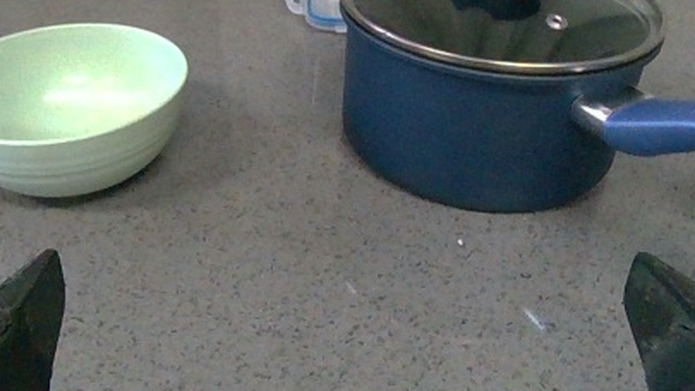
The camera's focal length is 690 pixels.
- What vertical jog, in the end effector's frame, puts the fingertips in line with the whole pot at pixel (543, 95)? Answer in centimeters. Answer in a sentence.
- The gripper should go 7.6 cm down.
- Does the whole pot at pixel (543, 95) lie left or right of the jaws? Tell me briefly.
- Right, I think.
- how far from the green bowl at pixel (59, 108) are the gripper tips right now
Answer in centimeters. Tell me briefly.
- My estimate: 34.7 cm.
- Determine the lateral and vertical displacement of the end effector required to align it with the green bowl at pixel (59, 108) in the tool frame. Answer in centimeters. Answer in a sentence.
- Go 14.1 cm left and 13.5 cm down.
